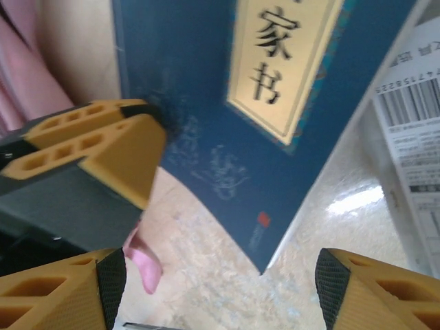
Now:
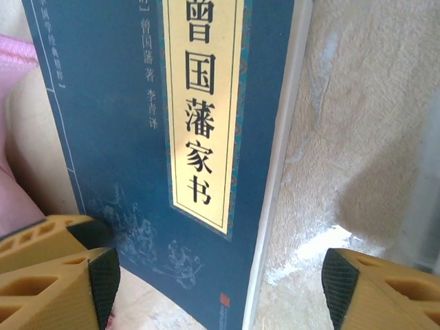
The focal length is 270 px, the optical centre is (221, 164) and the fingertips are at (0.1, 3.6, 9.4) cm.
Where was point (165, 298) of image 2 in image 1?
[194, 200]
